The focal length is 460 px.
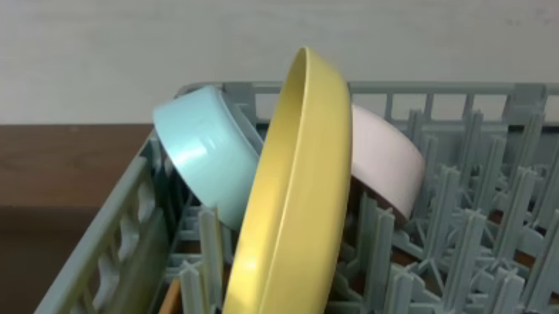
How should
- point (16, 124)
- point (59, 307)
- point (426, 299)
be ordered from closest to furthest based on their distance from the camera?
point (59, 307) < point (426, 299) < point (16, 124)

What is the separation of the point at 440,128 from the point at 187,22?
31.6 cm

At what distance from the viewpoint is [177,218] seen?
38.8 centimetres

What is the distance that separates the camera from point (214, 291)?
0.978ft

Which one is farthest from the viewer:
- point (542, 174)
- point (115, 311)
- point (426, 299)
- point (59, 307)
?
point (542, 174)

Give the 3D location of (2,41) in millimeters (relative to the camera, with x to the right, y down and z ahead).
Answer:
(-339, -140, 567)

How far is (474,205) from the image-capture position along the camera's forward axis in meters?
0.403

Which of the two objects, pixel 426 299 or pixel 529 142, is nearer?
pixel 426 299

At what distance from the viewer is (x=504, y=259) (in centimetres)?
35.0

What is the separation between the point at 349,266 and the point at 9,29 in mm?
496

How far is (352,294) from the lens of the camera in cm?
31.7

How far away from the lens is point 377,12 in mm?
564

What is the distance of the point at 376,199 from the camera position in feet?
1.033

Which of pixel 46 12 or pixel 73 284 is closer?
pixel 73 284

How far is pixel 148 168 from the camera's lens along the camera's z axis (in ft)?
1.065

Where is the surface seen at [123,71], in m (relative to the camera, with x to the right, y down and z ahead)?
(-0.196, -0.107, 0.586)

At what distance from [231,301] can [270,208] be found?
6.4cm

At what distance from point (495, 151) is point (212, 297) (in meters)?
0.301

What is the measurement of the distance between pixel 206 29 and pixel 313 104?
44.2 cm

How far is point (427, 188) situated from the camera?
420mm

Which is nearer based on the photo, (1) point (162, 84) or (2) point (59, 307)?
(2) point (59, 307)

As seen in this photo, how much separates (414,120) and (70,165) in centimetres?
37.4

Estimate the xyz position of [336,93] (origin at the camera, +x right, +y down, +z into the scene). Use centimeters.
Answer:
(2.0, -2.3, 16.7)
